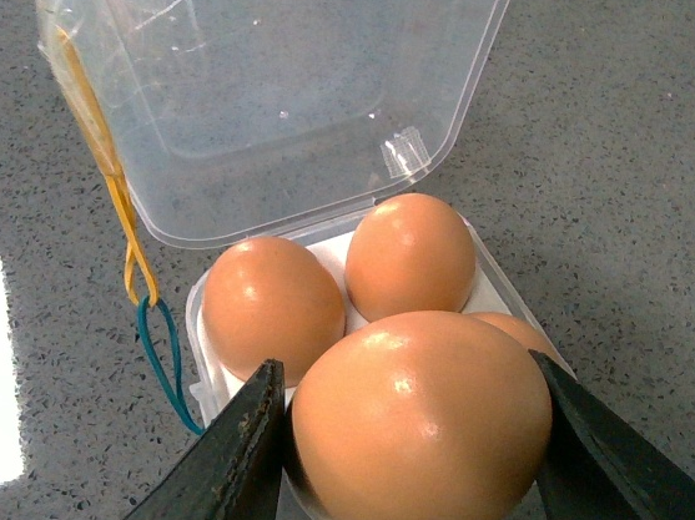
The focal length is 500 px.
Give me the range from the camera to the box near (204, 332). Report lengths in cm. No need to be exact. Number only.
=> 15
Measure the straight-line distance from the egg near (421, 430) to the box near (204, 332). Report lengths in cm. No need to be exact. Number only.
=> 9
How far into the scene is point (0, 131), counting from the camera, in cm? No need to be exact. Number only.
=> 25
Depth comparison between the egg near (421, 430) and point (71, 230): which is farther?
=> point (71, 230)
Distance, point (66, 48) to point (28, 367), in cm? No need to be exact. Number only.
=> 13
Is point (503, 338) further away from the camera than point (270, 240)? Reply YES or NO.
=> NO
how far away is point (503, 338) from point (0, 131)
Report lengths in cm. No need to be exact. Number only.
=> 27
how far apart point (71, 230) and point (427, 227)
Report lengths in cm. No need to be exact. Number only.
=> 16
